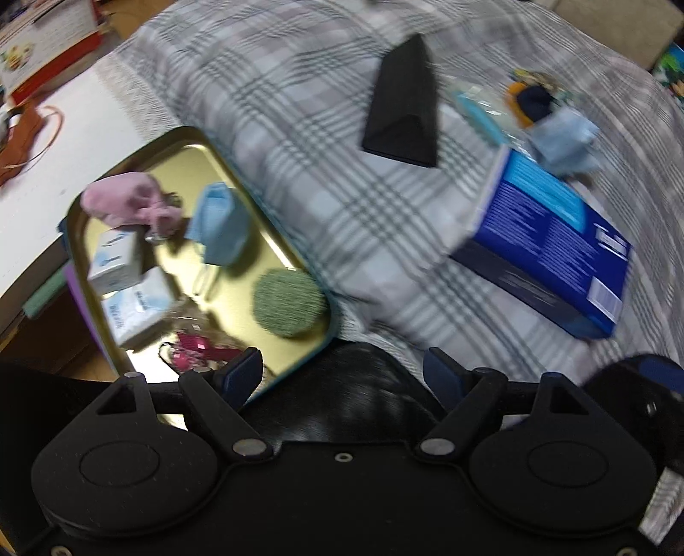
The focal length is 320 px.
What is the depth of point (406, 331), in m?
0.24
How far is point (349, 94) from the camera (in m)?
0.29
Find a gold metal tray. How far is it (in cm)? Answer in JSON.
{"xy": [181, 159], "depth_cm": 32.2}
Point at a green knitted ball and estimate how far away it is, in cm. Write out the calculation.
Position in the image: (288, 300)
Edge pixels: (258, 281), (315, 321)
Size in the image = √((315 − 258)² + (321 − 281)²) = 70 px
Actual size ≈ 5.8 cm
Distance = focal length × actual size ÷ size in the image = 320 × 5.8 ÷ 70 = 26.5 cm
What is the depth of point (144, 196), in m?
0.26
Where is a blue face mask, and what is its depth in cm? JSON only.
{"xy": [219, 224], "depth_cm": 24.9}
